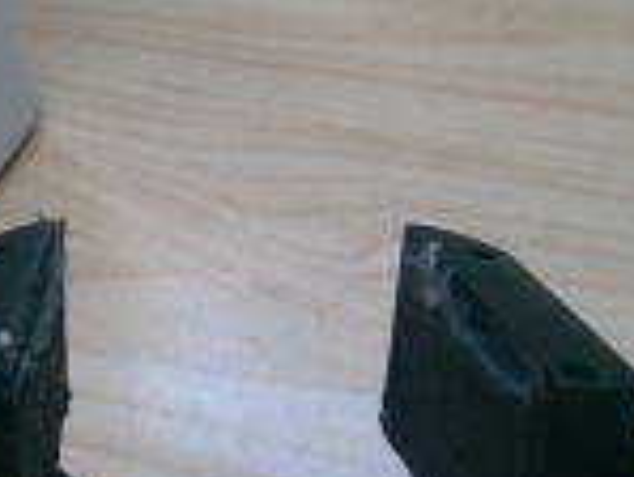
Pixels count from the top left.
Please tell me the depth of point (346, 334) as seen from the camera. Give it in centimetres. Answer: about 19.0 cm
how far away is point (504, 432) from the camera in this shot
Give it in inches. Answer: about 3.2 in
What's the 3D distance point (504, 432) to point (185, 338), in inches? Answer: about 4.6 in
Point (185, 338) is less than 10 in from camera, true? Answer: yes
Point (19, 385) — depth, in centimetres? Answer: about 7.4 cm
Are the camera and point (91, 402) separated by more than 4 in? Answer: yes
